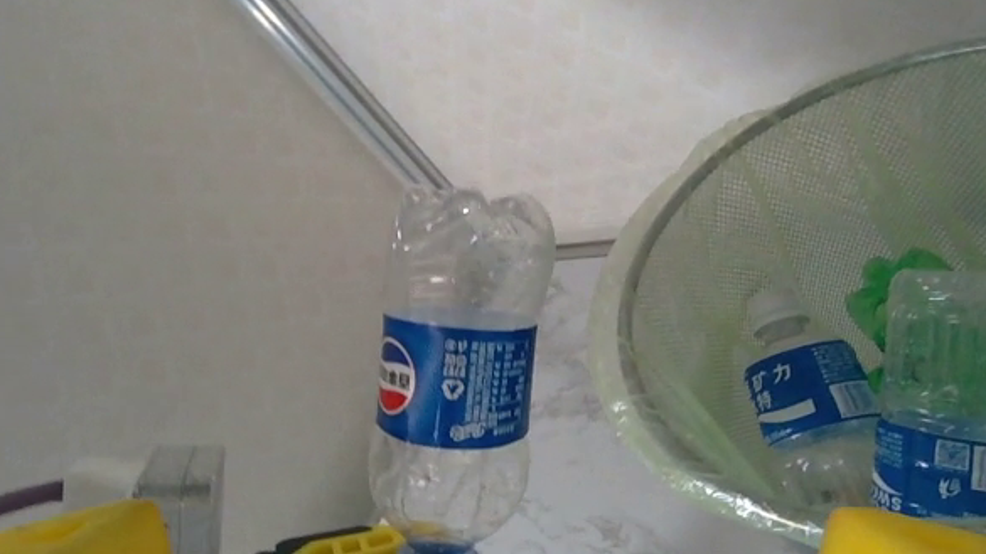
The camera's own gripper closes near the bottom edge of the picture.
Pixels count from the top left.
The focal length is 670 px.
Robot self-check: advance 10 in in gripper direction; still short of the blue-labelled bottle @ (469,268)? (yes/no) No.
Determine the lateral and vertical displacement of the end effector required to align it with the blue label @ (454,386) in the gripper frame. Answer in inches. 0.5 in to the left / 2.0 in down.
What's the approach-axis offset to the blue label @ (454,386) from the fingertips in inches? 4.6 in.
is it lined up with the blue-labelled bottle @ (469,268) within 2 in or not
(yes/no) Yes.
